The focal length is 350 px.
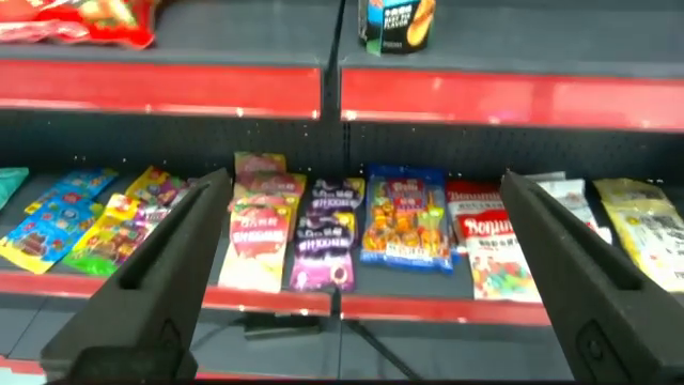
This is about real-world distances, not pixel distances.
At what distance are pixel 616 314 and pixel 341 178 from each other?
0.710 metres

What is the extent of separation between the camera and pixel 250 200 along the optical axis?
698mm

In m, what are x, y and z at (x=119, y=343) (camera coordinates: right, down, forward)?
(-0.041, 0.026, 0.065)

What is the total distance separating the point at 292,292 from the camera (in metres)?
0.598

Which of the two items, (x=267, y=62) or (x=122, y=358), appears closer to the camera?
(x=122, y=358)

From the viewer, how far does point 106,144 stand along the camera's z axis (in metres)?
0.778

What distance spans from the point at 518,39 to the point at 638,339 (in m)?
0.333

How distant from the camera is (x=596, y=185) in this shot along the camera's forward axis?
0.748m

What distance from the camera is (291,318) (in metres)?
0.928

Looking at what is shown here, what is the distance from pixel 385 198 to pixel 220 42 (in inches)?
17.22

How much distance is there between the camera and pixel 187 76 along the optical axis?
305 mm

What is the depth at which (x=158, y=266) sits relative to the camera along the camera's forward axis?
84mm

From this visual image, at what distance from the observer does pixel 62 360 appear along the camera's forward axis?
0.207 ft

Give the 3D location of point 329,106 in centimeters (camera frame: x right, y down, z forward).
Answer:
(-0.9, -8.5, 31.3)

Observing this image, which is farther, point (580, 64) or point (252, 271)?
point (252, 271)

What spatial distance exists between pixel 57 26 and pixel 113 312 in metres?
0.375

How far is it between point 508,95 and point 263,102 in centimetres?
20.7

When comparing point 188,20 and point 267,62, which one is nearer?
point 267,62

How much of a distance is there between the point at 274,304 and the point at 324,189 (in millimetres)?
250

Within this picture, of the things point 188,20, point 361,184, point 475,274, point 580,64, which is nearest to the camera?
point 580,64

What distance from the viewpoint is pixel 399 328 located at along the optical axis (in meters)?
0.941

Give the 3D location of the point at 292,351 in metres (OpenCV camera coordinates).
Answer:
(-0.123, 0.384, 0.904)

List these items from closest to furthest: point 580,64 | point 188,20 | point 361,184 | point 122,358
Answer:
1. point 122,358
2. point 580,64
3. point 188,20
4. point 361,184
